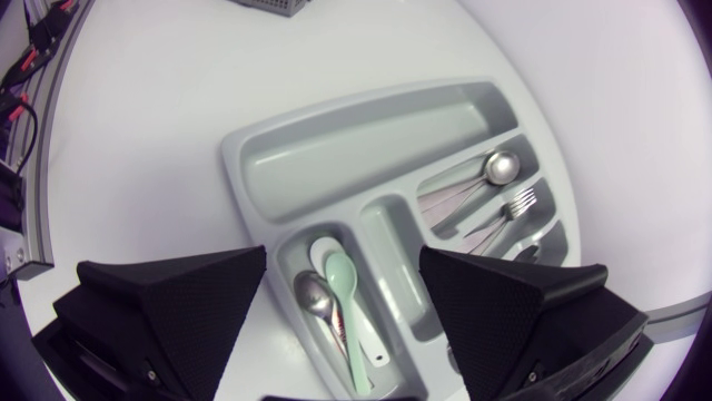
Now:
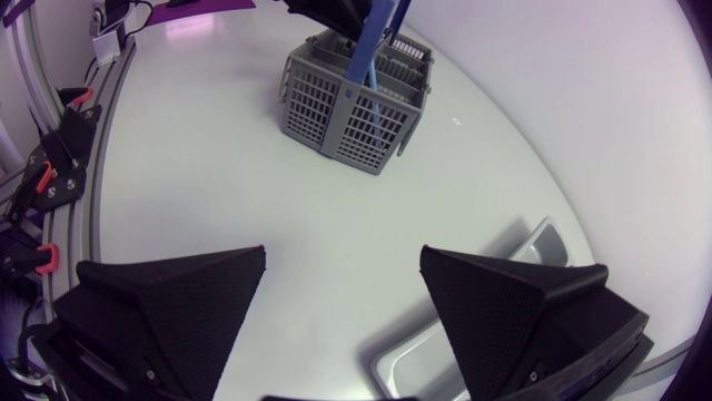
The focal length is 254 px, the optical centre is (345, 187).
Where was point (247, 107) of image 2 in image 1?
out of view
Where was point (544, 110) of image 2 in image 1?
[512, 10]
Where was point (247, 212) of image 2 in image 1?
[167, 41]
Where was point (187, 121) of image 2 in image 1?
out of view
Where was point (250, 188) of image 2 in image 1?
[176, 27]
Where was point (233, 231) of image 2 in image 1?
[152, 54]
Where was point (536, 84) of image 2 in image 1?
out of view
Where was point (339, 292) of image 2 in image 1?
[221, 91]
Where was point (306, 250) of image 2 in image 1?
[204, 60]
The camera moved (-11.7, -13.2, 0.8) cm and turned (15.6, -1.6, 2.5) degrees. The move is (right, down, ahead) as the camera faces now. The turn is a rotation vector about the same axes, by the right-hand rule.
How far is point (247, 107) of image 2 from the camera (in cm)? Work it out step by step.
In image 1: out of view, so can't triangulate
Depth by eye ≈ 33.9 cm
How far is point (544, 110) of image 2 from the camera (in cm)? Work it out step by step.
In image 1: (512, 10)
Lens distortion: too large to triangulate
Depth by eye ≈ 49.8 cm
